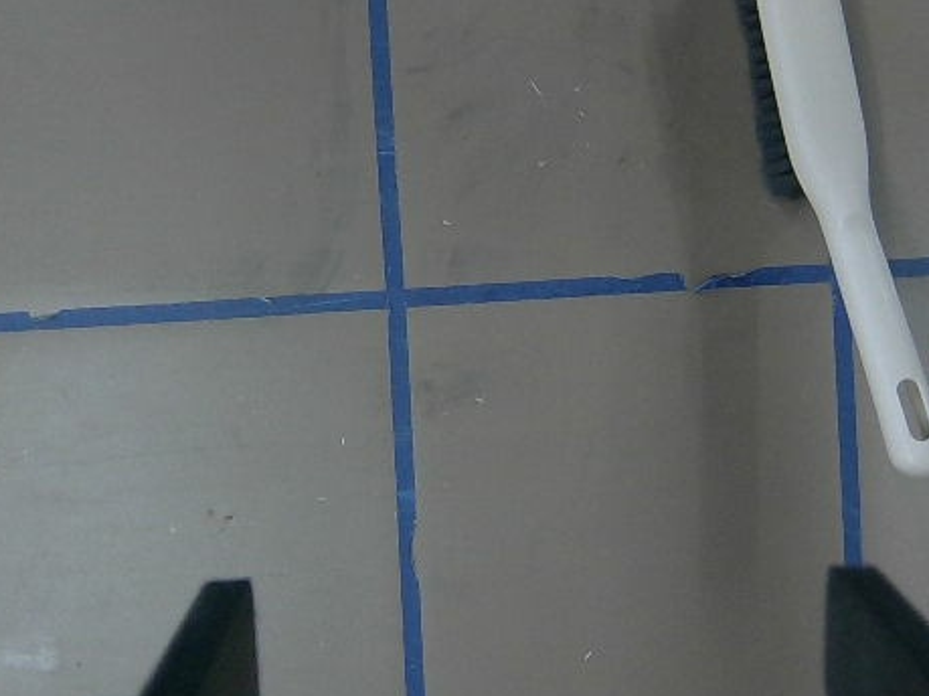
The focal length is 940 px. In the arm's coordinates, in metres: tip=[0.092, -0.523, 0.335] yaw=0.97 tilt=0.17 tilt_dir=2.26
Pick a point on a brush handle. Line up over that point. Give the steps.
Brush handle: at (889, 355)
Spot straight below the gripper: (464, 405)
Error right in the picture ≈ 0.190 m
Error up in the picture ≈ 0.026 m
Picture right, in the arm's axes = (cos(yaw), sin(yaw)) = (cos(0.97), sin(0.97)) = (0.565, 0.825)
Picture up, in the arm's axes = (-sin(yaw), cos(yaw)) = (-0.825, 0.565)
Move = error right × picture right + error up × picture up = 0.190 × (0.565, 0.825) + 0.026 × (-0.825, 0.565) = (0.086, 0.171) m
New position = tip + move = (0.092, -0.523) + (0.086, 0.171) = (0.178, -0.352) m
Length of the move = √(0.086² + 0.171²) = 0.191 m
Lined up to begin with (within 0.02 m)? 0.191 ≥ 0.02, so no
